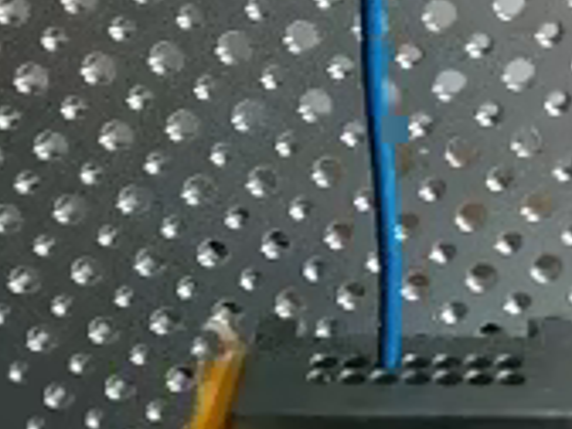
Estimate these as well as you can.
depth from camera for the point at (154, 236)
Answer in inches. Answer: 12.6 in.
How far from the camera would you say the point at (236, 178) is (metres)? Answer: 0.310 m.
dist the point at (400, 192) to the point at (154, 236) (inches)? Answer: 3.0 in.
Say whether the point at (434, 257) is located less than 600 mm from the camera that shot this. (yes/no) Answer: Yes.
